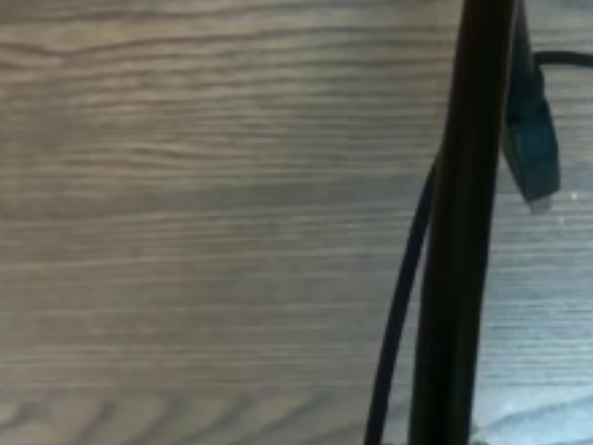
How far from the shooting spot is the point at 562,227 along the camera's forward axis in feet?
1.058

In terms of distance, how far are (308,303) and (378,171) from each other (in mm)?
63

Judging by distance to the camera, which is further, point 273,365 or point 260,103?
point 273,365

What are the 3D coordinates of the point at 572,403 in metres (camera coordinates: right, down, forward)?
(0.111, 0.073, 0.343)

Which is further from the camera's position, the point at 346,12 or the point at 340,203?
the point at 340,203

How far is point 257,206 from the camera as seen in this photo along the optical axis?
0.352m

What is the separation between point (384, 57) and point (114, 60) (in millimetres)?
105

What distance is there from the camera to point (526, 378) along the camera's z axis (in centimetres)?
34.5

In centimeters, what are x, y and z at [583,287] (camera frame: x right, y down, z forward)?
(11.1, 2.5, 32.7)

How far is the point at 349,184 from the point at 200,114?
0.208 ft

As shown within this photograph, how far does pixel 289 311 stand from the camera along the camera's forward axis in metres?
0.363

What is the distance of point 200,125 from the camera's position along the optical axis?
1.142ft

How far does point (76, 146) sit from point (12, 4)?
5.9cm

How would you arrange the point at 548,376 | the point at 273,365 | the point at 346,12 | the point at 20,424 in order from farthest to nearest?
the point at 20,424 > the point at 273,365 > the point at 548,376 > the point at 346,12

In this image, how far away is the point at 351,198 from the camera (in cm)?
34.1

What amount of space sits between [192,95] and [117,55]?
1.29 inches

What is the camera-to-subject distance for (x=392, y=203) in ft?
1.107

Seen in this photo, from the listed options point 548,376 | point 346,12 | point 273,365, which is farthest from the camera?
point 273,365

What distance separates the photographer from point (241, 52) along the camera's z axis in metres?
0.335

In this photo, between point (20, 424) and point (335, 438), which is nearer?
point (335, 438)

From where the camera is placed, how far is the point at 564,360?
1.109 ft

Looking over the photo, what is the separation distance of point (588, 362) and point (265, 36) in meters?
0.178

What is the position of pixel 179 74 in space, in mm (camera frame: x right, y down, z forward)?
(-44, -57, 344)
